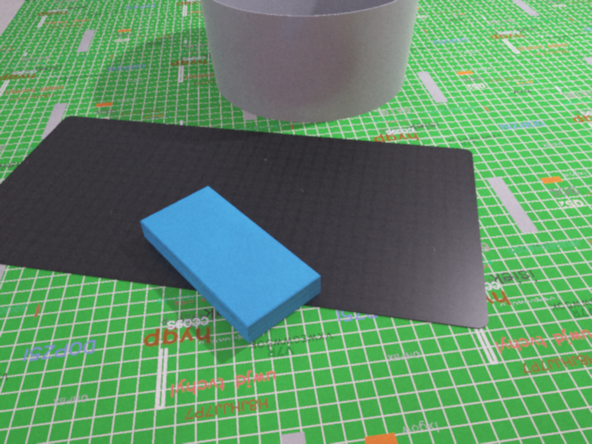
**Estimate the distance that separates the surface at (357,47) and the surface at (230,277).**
26 centimeters

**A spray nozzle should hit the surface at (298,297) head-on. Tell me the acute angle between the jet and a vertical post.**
89 degrees

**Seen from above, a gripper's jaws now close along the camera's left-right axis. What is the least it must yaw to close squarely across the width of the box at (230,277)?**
40 degrees

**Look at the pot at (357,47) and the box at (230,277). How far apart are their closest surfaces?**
14 centimeters

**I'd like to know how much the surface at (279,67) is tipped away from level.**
87 degrees

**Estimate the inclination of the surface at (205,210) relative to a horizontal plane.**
0 degrees

